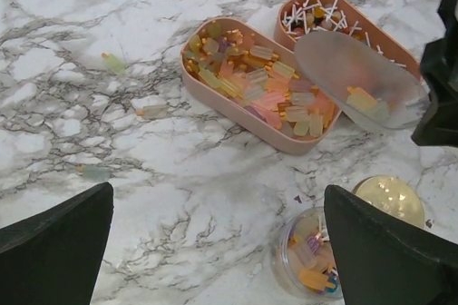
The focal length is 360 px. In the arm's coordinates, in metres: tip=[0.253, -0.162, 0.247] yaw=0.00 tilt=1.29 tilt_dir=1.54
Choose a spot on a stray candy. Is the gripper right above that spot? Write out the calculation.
Stray candy: pixel (111, 61)
Where the gripper would land: (202, 258)
Offset right in the image ≈ -0.121 m
Offset up in the image ≈ 0.230 m
Image right, in the arm's axes = (cos(yaw), sin(yaw)) = (cos(0.00), sin(0.00)) = (1.000, 0.000)
Image up, in the arm's axes = (-sin(yaw), cos(yaw)) = (0.000, 1.000)
Move = offset right · image right + offset up · image up = -0.121 · (1.000, 0.000) + 0.230 · (0.000, 1.000) = (-0.121, 0.230) m
New position = tip + move = (0.253, -0.162) + (-0.121, 0.230) = (0.132, 0.068) m
Distance to move = √((-0.121)² + 0.230²) = 0.260 m
Lined up (within 0.02 m)? 0.260 ≥ 0.02, so no
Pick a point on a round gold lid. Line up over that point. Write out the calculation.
Round gold lid: pixel (391, 195)
Where the gripper would land: (202, 258)
Offset right in the image ≈ 0.209 m
Offset up in the image ≈ 0.069 m
Image right, in the arm's axes = (cos(yaw), sin(yaw)) = (cos(0.00), sin(0.00)) = (1.000, 0.000)
Image up, in the arm's axes = (-sin(yaw), cos(yaw)) = (0.000, 1.000)
Move = offset right · image right + offset up · image up = 0.209 · (1.000, 0.000) + 0.069 · (0.000, 1.000) = (0.209, 0.069) m
New position = tip + move = (0.253, -0.162) + (0.209, 0.069) = (0.462, -0.093) m
Distance to move = √(0.209² + 0.069²) = 0.220 m
Lined up already (within 0.02 m)? 0.220 ≥ 0.02, so no
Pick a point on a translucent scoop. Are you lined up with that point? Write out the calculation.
Translucent scoop: pixel (379, 95)
Where the gripper would land: (202, 258)
Offset right in the image ≈ 0.147 m
Offset up in the image ≈ 0.125 m
Image right, in the arm's axes = (cos(yaw), sin(yaw)) = (cos(0.00), sin(0.00)) = (1.000, 0.000)
Image up, in the arm's axes = (-sin(yaw), cos(yaw)) = (0.000, 1.000)
Move = offset right · image right + offset up · image up = 0.147 · (1.000, 0.000) + 0.125 · (0.000, 1.000) = (0.147, 0.125) m
New position = tip + move = (0.253, -0.162) + (0.147, 0.125) = (0.400, -0.037) m
Distance to move = √(0.147² + 0.125²) = 0.193 m
Lined up (within 0.02 m)? 0.193 ≥ 0.02, so no
